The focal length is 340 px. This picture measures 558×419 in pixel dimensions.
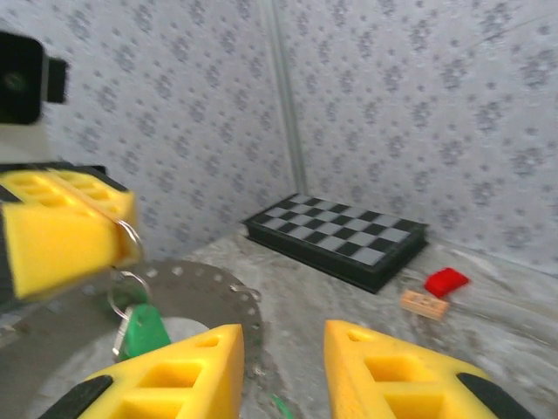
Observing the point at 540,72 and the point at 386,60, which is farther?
the point at 386,60

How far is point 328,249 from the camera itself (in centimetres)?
61.4

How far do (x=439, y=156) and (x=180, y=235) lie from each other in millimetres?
587

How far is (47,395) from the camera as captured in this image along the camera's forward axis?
475 mm

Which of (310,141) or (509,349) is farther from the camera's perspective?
(310,141)

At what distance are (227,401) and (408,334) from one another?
1.466 ft

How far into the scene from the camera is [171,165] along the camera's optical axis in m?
0.764

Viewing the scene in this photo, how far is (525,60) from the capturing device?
18.10 inches

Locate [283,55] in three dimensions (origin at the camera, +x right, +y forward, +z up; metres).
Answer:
(0.009, 0.836, 0.381)

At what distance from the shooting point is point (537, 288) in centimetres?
49.0

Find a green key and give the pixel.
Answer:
(144, 330)

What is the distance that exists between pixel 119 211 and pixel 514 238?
2.030ft

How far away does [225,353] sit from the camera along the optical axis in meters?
0.073

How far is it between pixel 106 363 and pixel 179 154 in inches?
17.42

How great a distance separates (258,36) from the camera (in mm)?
812

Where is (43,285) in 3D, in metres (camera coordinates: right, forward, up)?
(-0.084, 0.120, -0.027)

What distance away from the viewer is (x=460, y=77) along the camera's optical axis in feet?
1.754

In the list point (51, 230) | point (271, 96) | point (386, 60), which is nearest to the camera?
point (51, 230)
